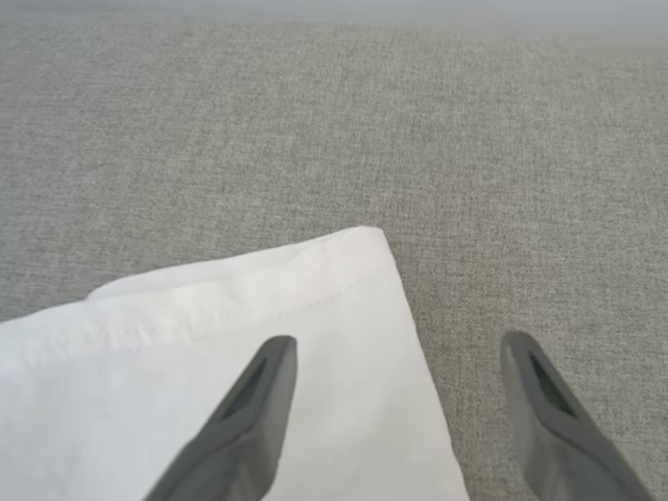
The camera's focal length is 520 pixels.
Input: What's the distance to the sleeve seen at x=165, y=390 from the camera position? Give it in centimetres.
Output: I'd estimate 15.7 cm.
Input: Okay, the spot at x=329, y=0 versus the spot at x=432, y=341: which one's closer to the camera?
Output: The spot at x=432, y=341 is nearer.
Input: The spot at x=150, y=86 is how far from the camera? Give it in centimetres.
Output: It's about 22.1 cm away.
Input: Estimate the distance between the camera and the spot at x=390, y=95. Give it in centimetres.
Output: I'd estimate 21.3 cm.
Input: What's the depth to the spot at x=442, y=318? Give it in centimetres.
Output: Looks like 16.1 cm.
